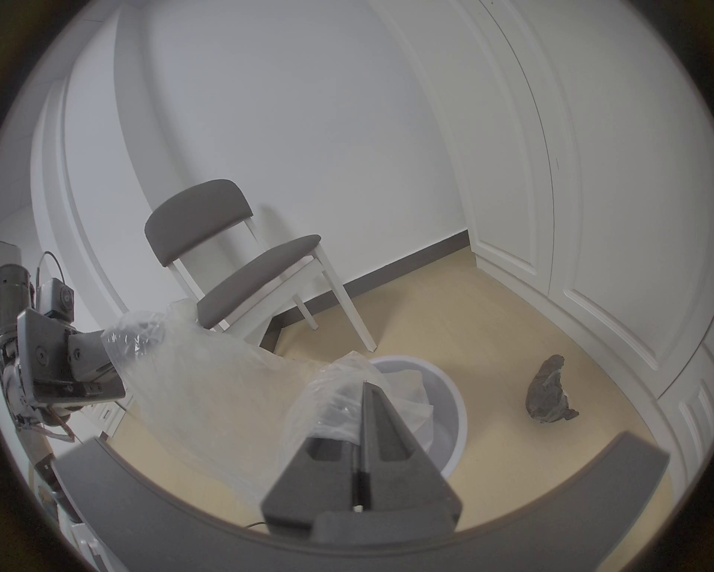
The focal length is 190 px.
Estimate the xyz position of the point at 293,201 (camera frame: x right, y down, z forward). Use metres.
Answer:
(-0.279, -0.377, 0.781)

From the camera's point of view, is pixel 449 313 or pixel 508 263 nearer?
pixel 508 263

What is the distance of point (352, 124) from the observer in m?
0.651

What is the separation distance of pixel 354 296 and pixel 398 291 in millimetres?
245

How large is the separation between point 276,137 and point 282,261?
646 mm

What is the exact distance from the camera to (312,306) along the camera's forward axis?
3.348 ft

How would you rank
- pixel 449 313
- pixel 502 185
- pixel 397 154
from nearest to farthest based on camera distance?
1. pixel 502 185
2. pixel 449 313
3. pixel 397 154

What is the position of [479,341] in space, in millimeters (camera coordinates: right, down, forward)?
(365, 162, 503)

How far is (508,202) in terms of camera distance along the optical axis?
1.356 ft

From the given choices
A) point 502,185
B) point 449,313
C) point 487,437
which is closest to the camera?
point 487,437

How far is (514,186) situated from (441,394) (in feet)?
1.667

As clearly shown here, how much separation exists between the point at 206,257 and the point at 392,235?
86.4cm

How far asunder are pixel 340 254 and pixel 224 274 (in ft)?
1.870

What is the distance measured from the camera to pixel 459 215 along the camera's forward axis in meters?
0.870

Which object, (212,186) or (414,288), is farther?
(414,288)

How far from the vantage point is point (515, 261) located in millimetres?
491

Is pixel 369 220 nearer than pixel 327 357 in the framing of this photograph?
No

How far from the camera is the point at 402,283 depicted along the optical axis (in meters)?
0.940

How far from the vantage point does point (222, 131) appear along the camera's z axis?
588mm

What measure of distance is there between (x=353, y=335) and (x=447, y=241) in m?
0.670

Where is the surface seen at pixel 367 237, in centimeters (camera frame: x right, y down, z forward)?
(5.2, -23.3, 88.8)

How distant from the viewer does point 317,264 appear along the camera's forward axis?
489 millimetres

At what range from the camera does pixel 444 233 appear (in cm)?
90.8
